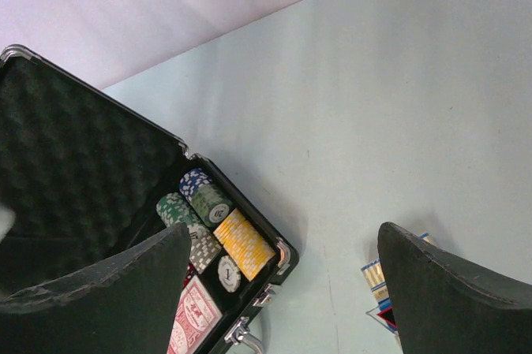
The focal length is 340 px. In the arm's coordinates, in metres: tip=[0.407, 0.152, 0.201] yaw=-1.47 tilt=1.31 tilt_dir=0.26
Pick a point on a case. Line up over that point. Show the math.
Case: pixel (68, 157)
Spot straight below the gripper: (402, 277)
Error right in the picture ≈ -0.314 m
Error up in the picture ≈ 0.142 m
Picture right, in the arm's axes = (cos(yaw), sin(yaw)) = (cos(-1.47), sin(-1.47)) = (0.101, -0.995)
Picture up, in the arm's axes = (-sin(yaw), cos(yaw)) = (0.995, 0.101)
Move = error right · picture right + error up · picture up = -0.314 · (0.101, -0.995) + 0.142 · (0.995, 0.101) = (0.110, 0.327) m
Goal = tip + move = (0.407, 0.152) + (0.110, 0.327) = (0.517, 0.479) m
Distance to move = √(0.110² + 0.327²) = 0.345 m
Lined up before the move (within 0.02 m)? 0.345 ≥ 0.02, so no
